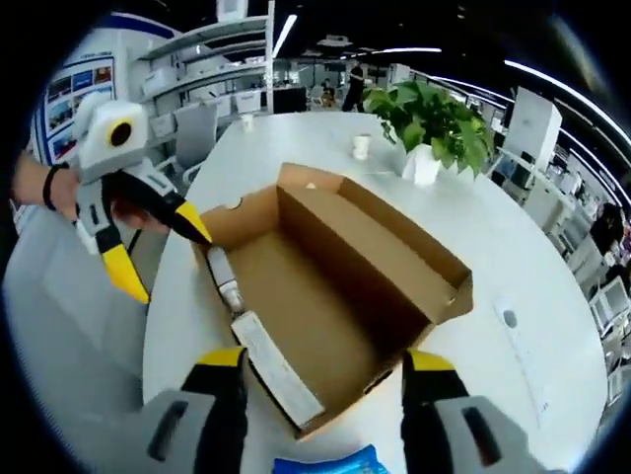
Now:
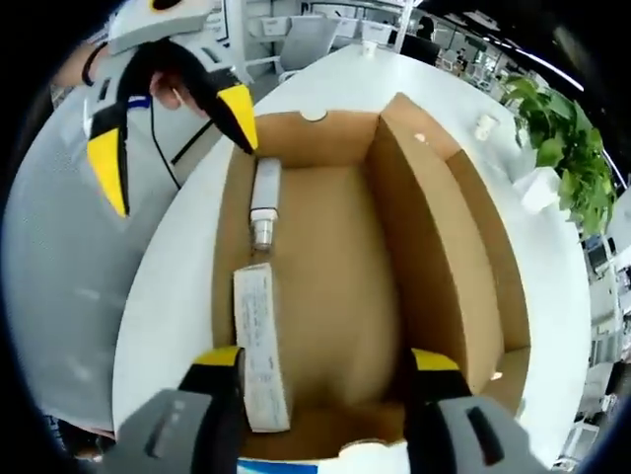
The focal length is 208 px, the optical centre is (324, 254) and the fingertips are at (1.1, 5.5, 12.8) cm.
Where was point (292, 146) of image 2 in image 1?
[229, 232]
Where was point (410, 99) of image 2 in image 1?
[293, 163]
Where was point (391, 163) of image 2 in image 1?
[299, 215]
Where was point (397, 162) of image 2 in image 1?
[303, 213]
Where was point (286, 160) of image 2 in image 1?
[227, 244]
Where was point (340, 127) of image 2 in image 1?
[255, 205]
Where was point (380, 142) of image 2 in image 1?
[285, 204]
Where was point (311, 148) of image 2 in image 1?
[242, 228]
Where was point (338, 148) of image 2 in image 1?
[259, 221]
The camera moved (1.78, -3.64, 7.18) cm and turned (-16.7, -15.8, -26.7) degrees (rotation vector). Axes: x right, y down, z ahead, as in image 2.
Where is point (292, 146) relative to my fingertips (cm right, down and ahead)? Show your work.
Match in image 1: (229, 232)
Lens distortion: too large to triangulate
Estimated depth ~ 22.4 cm
Right of the camera ~ -3.9 cm
Down from the camera ~ -12.9 cm
From the fingertips = (right, down, depth) - fingertips = (-3.9, -12.9, 22.4) - (1.1, 5.5, 12.8) = (-5.0, -18.4, 9.6) cm
If I closed now, would that point be between the fingertips? no
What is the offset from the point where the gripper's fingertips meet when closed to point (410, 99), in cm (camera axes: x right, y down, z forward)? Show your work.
Match in image 1: (293, 163)
Lens distortion: too large to triangulate
Estimated depth ~ 17.5 cm
Right of the camera ~ 9.9 cm
Down from the camera ~ -17.9 cm
From the fingertips = (right, down, depth) - fingertips = (9.9, -17.9, 17.5) - (1.1, 5.5, 12.8) = (8.8, -23.4, 4.7) cm
If I closed now, would that point be between the fingertips? no
